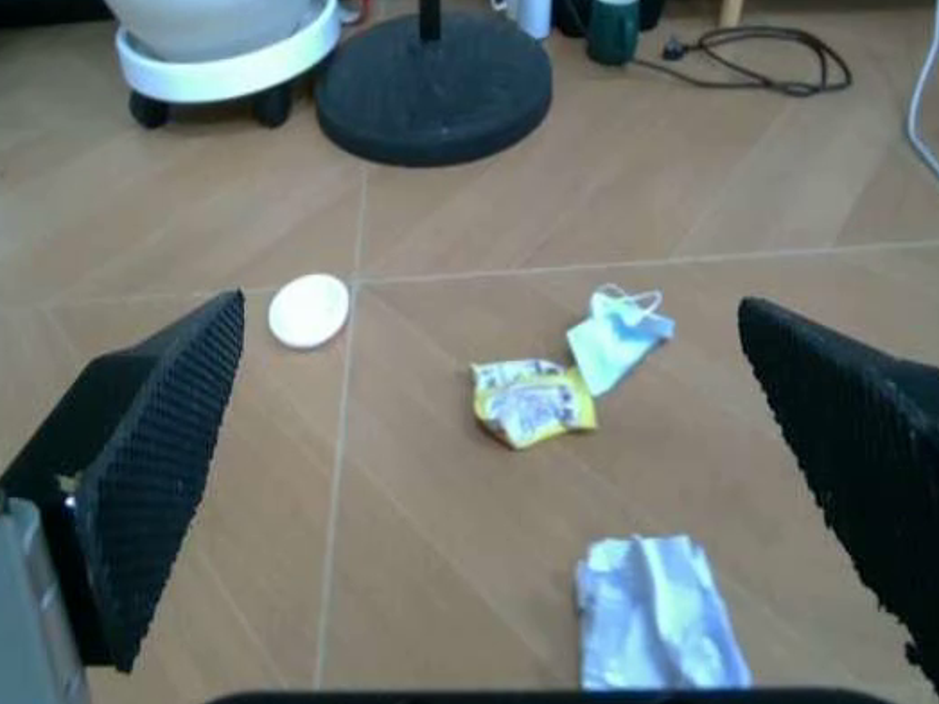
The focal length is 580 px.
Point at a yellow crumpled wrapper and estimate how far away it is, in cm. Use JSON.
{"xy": [534, 403], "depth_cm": 57.1}
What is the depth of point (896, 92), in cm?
95.4
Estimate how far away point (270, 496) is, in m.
0.543
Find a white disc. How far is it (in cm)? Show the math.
Location: (309, 308)
Edge pixels: (268, 311), (349, 311)
Apparent size = 349 − 268 = 81 px
Actual size ≈ 9.7 cm
Distance from the camera = focal length × actual size / apparent size = 580 × 9.7 / 81 = 69.5 cm
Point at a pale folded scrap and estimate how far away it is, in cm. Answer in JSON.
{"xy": [622, 338], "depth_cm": 60.0}
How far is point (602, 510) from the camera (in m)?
0.516
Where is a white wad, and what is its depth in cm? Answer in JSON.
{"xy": [659, 613], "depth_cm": 37.0}
